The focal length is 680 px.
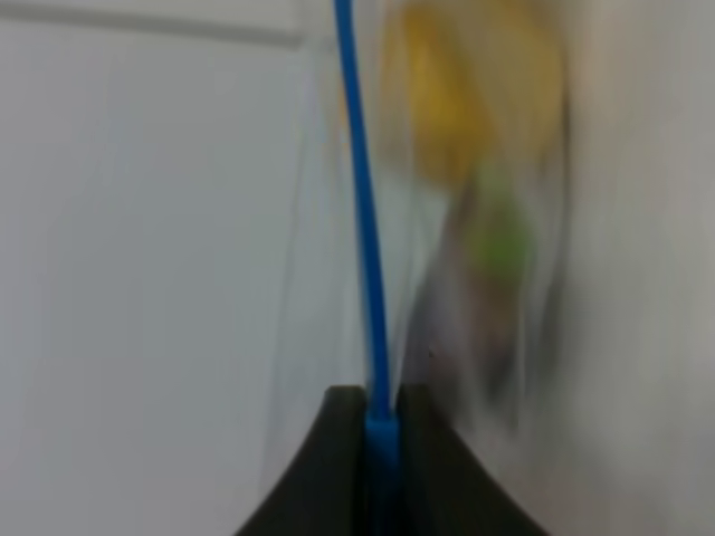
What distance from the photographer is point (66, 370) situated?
42.6 centimetres

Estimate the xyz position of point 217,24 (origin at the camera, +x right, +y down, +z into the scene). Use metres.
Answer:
(-0.097, -0.167, 0.476)

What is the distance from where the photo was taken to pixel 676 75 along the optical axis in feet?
0.677

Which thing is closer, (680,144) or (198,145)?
(680,144)

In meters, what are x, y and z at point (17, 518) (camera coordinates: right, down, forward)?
(-0.202, 0.152, 0.409)

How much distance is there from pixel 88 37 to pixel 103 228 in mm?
135

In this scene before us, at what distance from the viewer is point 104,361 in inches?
16.85

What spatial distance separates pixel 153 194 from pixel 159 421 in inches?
5.72

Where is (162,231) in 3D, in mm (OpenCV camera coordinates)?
(-126, -21, 442)

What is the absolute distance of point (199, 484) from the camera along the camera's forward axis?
0.422 meters

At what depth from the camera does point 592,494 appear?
248mm

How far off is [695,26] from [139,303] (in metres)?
0.346

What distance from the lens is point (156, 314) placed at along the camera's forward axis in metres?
0.434

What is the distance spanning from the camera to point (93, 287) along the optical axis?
0.432 meters

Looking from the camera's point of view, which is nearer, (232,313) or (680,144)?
(680,144)

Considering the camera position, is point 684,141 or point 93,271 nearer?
point 684,141

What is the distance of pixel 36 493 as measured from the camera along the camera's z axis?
41.2cm

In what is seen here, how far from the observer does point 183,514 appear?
418 millimetres

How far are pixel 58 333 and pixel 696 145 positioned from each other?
1.223ft

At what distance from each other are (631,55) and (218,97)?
30.5 centimetres

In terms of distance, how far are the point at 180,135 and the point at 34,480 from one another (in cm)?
23.4
